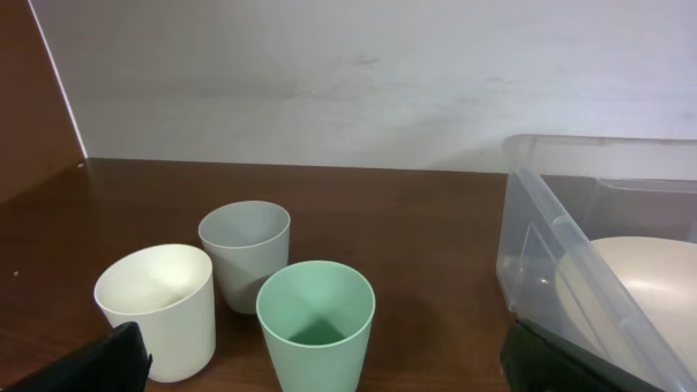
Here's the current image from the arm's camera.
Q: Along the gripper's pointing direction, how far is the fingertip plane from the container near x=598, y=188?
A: 248 millimeters.
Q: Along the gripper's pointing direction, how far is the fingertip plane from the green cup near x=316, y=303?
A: 155 millimeters.
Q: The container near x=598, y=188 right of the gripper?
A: Yes.
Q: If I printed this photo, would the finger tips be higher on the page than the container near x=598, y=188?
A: No.
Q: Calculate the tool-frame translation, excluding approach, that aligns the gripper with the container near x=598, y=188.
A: 251 millimeters right, 63 millimeters down.
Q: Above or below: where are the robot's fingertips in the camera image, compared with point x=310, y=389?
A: Above.
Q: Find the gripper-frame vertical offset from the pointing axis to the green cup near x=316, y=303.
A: 120 millimeters down.
